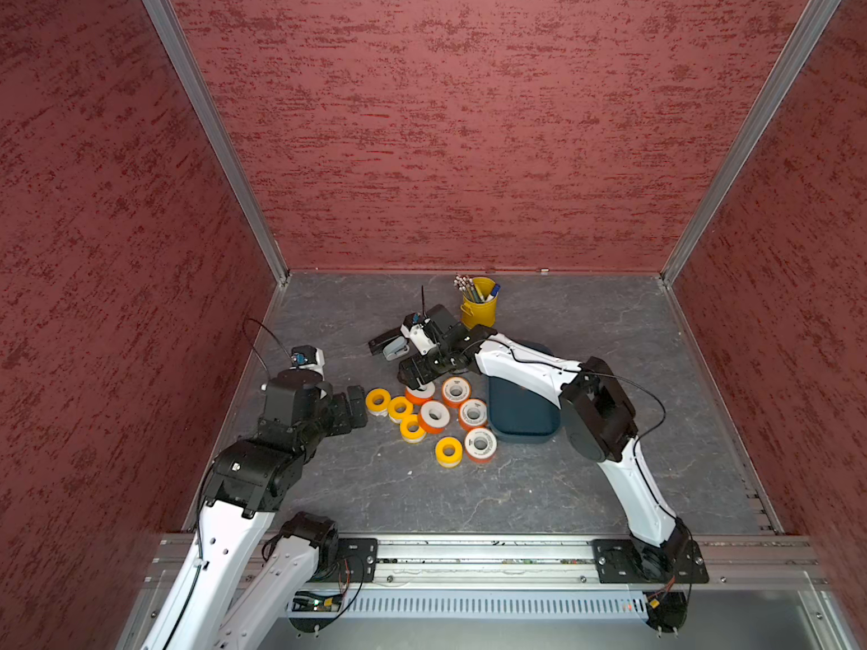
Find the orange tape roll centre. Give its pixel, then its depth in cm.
(434, 416), 92.1 cm
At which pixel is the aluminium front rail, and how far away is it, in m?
(401, 561), 0.766 m
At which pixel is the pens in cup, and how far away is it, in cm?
(464, 283), 97.8 cm
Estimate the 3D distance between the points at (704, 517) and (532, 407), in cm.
39.4
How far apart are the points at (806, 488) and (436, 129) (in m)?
1.05
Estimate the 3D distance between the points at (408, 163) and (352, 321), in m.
0.44
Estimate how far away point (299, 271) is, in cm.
125.6
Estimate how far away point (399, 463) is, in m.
0.88
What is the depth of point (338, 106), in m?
0.88
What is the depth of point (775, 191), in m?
0.86
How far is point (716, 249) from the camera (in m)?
1.06
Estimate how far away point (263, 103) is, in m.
0.88
